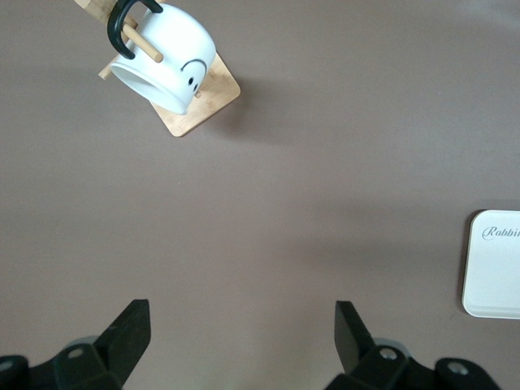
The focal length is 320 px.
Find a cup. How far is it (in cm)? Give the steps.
Pixel: (168, 83)
Opposite edges: (143, 96), (194, 18)
Apparent size = √((194 - 143)² + (96 - 18)²) = 93 px
True size ≈ 10.5 cm
Depth = focal length · true size / apparent size = 320 · 10.5 / 93 = 36.1 cm
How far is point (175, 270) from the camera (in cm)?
65.9
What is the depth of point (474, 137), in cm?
60.5
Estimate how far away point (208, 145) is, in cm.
62.7
